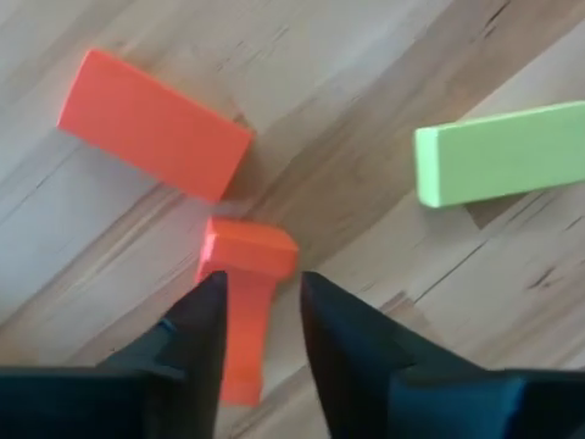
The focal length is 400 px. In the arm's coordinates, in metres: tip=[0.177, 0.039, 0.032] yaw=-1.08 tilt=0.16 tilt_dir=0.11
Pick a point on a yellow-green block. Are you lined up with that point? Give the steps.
Yellow-green block: pixel (522, 151)
Where the gripper would land: (263, 274)
Error right in the image: about 0.097 m
Error up in the image: about 0.037 m
Image right, in the arm's axes = (cos(yaw), sin(yaw)) = (cos(-1.08), sin(-1.08)) = (0.471, -0.882)
Image up, in the arm's axes = (-sin(yaw), cos(yaw)) = (0.882, 0.471)
Move = error right * image right + error up * image up = 0.097 * (0.471, -0.882) + 0.037 * (0.882, 0.471) = (0.078, -0.068) m
Goal = tip + move = (0.177, 0.039) + (0.078, -0.068) = (0.255, -0.029) m
Length of the move = sqrt(0.078^2 + (-0.068)^2) = 0.103 m
Lined up (within 0.02 m)? 0.103 >= 0.02, so no
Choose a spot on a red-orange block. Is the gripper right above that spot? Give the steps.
Red-orange block: pixel (127, 115)
Where the gripper would land: (263, 274)
Error right in the image: about -0.042 m
Error up in the image: about 0.050 m
Image right, in the arm's axes = (cos(yaw), sin(yaw)) = (cos(-1.08), sin(-1.08)) = (0.471, -0.882)
Image up, in the arm's axes = (-sin(yaw), cos(yaw)) = (0.882, 0.471)
Move = error right * image right + error up * image up = -0.042 * (0.471, -0.882) + 0.050 * (0.882, 0.471) = (0.024, 0.061) m
Goal = tip + move = (0.177, 0.039) + (0.024, 0.061) = (0.201, 0.100) m
Length of the move = sqrt(0.024^2 + 0.061^2) = 0.066 m
Lined up (within 0.02 m)? 0.066 >= 0.02, so no
